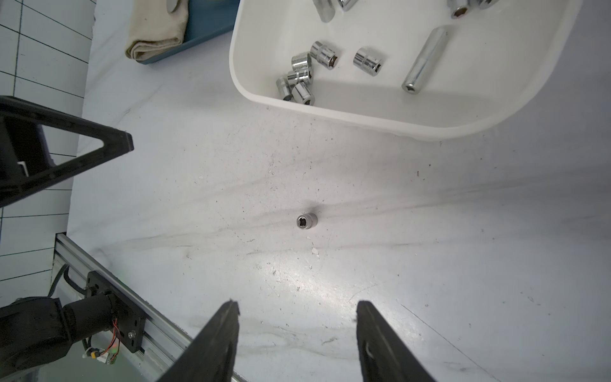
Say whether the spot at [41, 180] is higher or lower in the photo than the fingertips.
Higher
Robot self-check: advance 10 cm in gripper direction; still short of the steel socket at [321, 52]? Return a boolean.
True
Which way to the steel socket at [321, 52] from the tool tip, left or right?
right
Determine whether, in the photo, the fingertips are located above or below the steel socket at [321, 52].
Below
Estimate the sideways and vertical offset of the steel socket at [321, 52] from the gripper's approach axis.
Right: 2.3 cm / up: 11.0 cm
